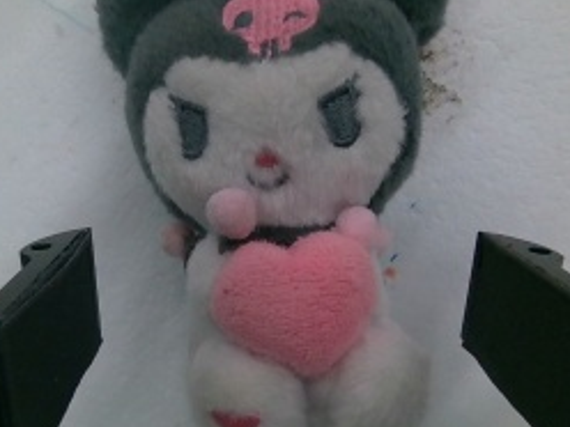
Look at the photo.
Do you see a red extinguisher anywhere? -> no
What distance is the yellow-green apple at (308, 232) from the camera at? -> There isn't a yellow-green apple in this view.
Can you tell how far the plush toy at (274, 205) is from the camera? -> 8.0 cm
